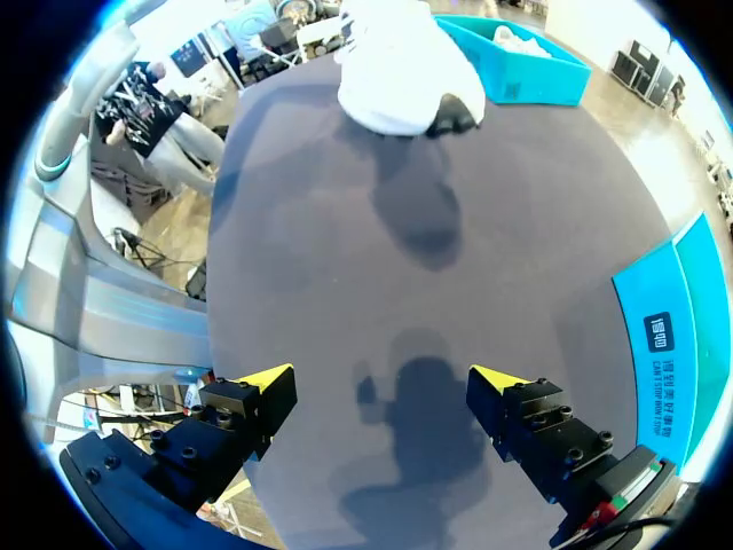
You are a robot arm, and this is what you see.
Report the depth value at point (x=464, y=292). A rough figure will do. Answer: 11 inches.
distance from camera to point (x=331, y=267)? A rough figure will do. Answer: 13 inches.
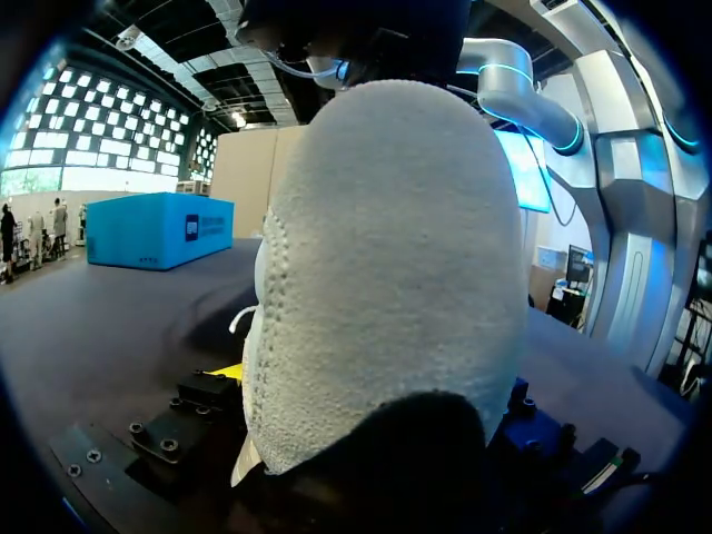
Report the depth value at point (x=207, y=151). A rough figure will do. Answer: 203 inches.
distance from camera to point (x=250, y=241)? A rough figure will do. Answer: 32 inches.
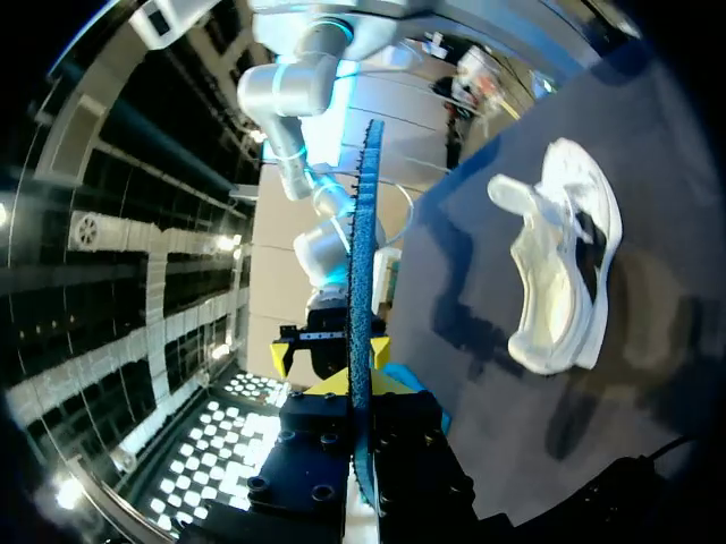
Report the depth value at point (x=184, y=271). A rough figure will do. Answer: 173 inches.
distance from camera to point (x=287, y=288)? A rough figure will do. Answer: 93 inches.
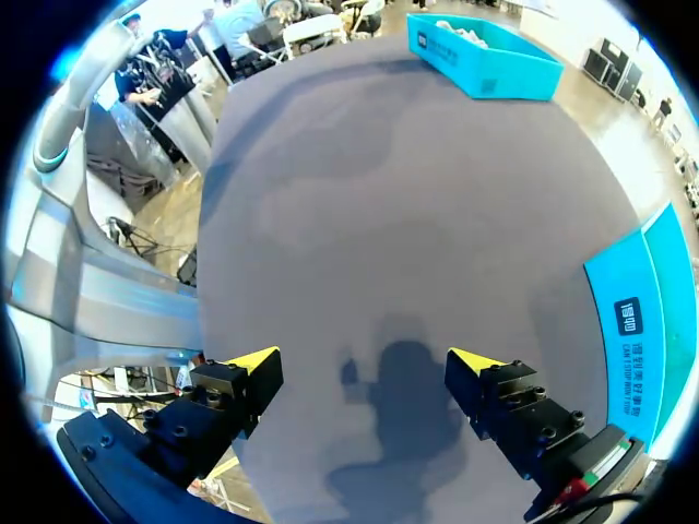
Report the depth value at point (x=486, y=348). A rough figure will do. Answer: 10 inches.
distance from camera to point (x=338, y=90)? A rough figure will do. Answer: 17 inches.
